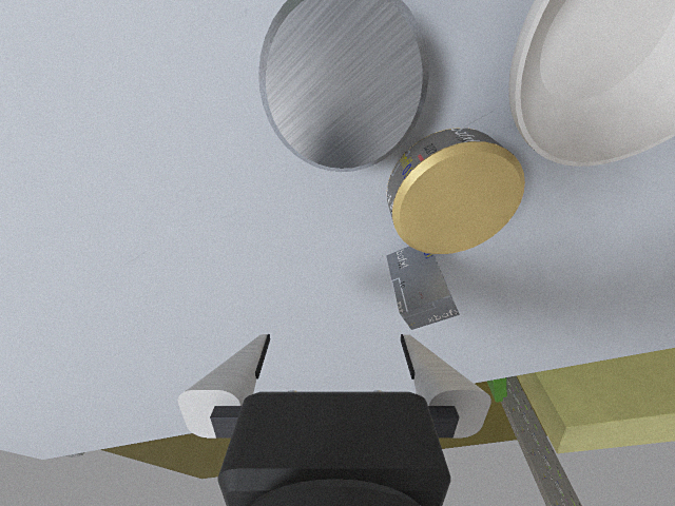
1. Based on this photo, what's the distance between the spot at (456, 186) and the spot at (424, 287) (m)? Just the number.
0.077
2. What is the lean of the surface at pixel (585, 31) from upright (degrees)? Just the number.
90
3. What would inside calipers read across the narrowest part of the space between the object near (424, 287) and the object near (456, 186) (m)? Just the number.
0.008
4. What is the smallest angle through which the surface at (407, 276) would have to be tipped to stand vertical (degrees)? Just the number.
0
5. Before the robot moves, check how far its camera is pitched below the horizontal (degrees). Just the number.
49
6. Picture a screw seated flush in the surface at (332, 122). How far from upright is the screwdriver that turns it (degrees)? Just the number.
0
